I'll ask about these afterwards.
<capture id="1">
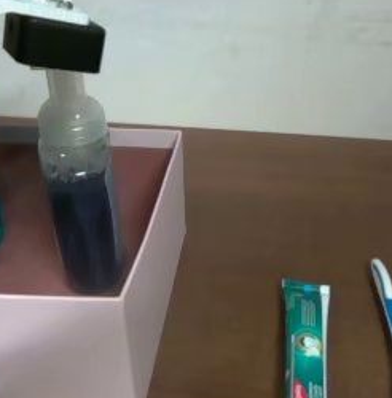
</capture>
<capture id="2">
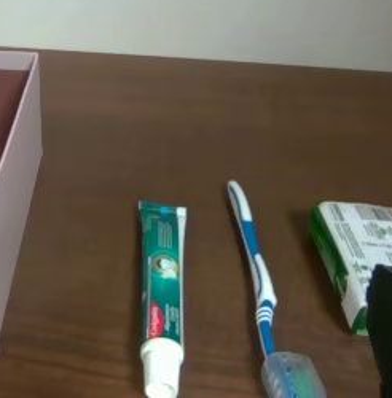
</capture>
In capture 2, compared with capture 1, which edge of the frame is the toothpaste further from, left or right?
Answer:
Right.
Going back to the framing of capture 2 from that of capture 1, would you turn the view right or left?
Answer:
Right.
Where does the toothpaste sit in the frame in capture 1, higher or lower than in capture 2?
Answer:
Lower.
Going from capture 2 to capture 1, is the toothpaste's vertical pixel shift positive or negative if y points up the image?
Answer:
Negative.
